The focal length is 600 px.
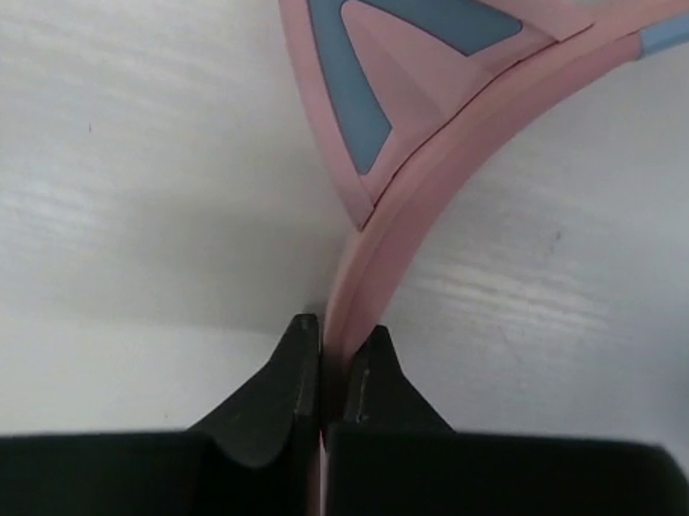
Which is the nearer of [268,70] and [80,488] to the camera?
[80,488]

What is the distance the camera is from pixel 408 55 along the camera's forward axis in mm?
111

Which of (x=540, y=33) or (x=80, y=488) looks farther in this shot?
(x=540, y=33)

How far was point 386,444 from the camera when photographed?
34 mm

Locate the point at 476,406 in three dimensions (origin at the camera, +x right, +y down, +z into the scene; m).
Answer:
(0.038, 0.043, 0.168)

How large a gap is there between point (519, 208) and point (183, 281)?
0.275 ft

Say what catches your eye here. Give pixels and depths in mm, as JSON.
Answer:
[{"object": "cat ear", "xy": [383, 50], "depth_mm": 111}, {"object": "pink cat-ear headband", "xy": [488, 124], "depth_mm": 111}]

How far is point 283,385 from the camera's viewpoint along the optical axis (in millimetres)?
99

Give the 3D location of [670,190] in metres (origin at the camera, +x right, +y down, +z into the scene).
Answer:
(0.081, -0.017, 0.143)

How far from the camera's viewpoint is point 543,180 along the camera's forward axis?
140mm

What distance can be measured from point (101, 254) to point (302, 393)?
7.3 centimetres

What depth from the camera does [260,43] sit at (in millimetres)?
125

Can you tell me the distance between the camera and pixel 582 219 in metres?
0.14

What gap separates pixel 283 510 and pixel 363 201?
0.226ft

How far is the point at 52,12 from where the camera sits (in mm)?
120

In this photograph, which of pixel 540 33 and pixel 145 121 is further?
pixel 145 121

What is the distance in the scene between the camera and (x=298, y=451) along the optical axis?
0.07 metres

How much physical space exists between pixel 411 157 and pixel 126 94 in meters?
0.06
